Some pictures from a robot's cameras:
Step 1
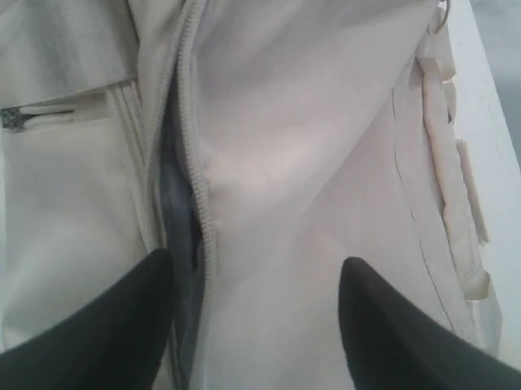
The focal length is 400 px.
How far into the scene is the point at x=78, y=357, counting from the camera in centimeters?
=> 6.5 cm.
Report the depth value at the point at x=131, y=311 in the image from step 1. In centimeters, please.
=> 8.3 cm.
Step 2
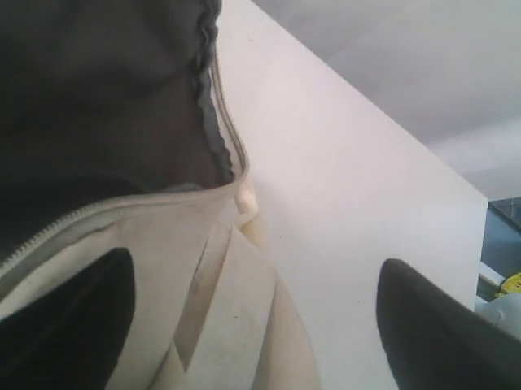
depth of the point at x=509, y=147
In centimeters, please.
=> 52.0 cm.
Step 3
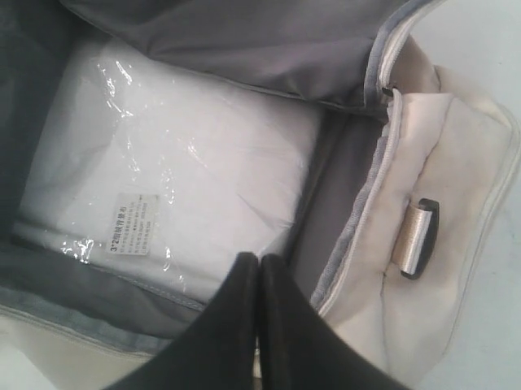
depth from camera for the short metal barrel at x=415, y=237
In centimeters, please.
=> 23.2 cm.
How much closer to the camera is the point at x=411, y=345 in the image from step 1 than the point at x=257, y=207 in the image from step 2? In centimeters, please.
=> 24.9 cm.
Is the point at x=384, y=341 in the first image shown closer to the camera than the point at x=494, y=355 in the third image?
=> Yes.
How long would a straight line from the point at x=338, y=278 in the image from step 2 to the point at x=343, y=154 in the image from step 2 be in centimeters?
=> 11.8 cm.
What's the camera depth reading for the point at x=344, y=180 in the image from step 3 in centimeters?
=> 30.1 cm.
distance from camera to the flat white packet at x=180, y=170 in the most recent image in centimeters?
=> 32.4 cm.
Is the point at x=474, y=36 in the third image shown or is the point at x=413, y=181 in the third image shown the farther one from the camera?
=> The point at x=474, y=36 in the third image shown.
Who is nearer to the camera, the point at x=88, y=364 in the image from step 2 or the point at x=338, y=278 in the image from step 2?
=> The point at x=88, y=364 in the image from step 2.
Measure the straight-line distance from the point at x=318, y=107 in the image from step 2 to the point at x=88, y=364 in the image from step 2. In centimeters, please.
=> 32.9 cm.
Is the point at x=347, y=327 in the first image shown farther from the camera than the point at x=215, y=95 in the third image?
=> No.
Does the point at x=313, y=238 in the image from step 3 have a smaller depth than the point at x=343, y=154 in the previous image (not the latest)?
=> Yes.
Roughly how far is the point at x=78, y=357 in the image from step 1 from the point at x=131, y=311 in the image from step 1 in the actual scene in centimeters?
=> 1.8 cm.
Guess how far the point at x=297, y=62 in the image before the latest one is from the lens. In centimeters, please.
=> 38.4 cm.
